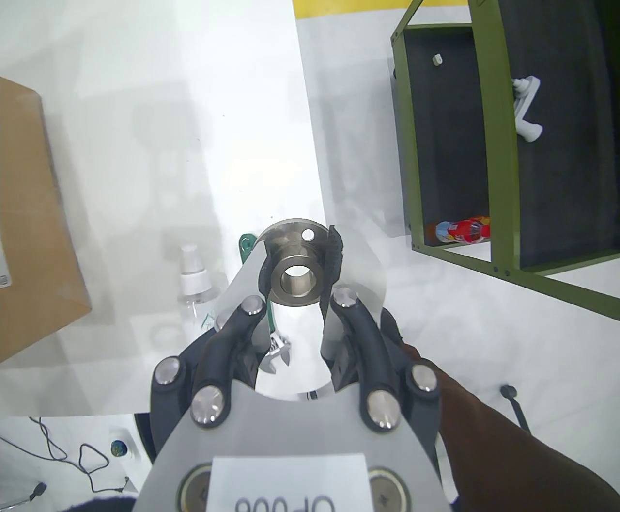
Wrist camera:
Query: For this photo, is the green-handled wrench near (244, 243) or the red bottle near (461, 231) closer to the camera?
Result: green-handled wrench
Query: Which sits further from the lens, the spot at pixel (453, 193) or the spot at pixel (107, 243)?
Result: spot at pixel (453, 193)
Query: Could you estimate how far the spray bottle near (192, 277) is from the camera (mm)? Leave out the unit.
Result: 247
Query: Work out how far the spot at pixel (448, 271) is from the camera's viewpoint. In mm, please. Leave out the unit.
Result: 882
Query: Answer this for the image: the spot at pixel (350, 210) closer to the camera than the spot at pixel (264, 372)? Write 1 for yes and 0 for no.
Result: 0
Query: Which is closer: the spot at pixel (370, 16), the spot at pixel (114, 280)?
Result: spot at pixel (114, 280)
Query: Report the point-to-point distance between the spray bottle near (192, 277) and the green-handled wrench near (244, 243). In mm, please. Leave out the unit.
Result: 70
